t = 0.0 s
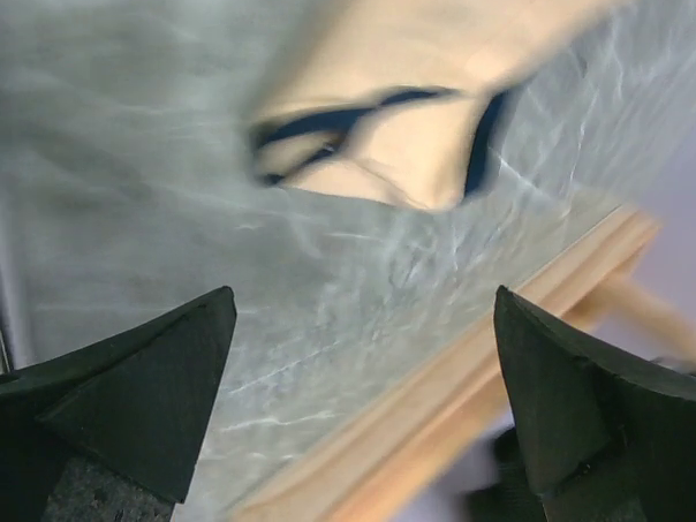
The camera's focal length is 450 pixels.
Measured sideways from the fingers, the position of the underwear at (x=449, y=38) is 37 millimetres right.
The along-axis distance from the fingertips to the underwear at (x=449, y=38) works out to 119 millimetres.
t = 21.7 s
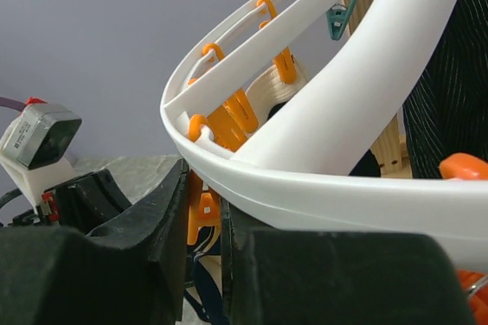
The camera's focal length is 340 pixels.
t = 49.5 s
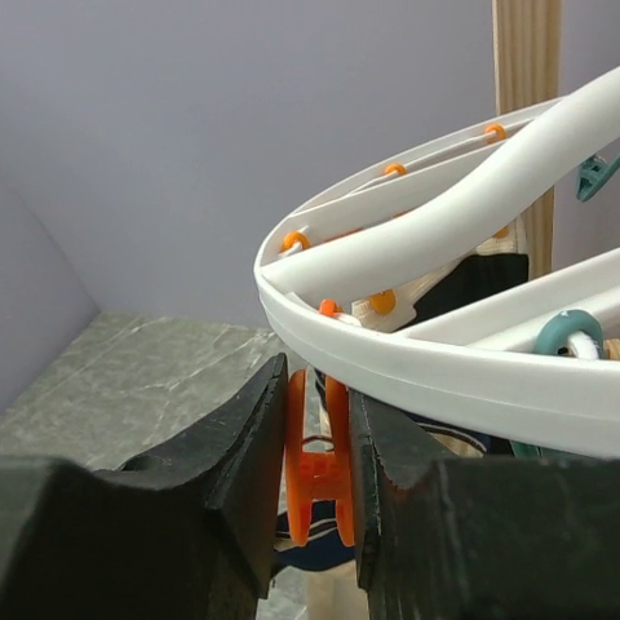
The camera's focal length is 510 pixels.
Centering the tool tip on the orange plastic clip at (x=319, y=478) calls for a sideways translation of 1 millimetre right.
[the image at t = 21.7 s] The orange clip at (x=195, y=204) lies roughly 19 millimetres from the fingertips.
